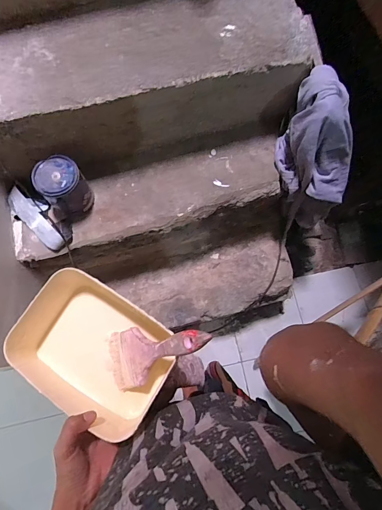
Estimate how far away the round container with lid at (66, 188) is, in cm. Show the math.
Opposite edges: (43, 159), (83, 218)
Physical size parallel to the image plane ~ 18.1 cm
Size in pixels = sqrt((83 - 43)**2 + (218 - 159)**2) = 71 px
Focal length ~ 320 px
Distance from the camera = focal length * physical size / size in pixels = 320 * 18.1 / 71 = 81.6 cm
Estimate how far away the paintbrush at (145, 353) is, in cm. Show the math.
Opposite edges: (111, 365), (211, 335)
Physical size parallel to the image plane ~ 12.8 cm
Size in pixels = sqrt((211 - 111)**2 + (365 - 335)**2) = 104 px
Distance from the camera = focal length * physical size / size in pixels = 320 * 12.8 / 104 = 39.4 cm
